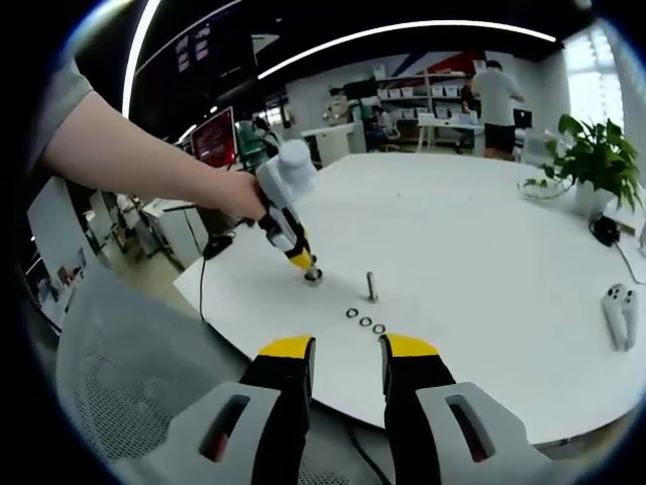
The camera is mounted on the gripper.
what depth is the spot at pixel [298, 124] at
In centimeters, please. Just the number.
512

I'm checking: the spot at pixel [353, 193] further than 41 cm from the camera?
yep

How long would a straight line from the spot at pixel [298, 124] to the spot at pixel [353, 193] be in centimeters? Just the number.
547

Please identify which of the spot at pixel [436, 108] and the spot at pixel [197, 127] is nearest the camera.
spot at pixel [197, 127]

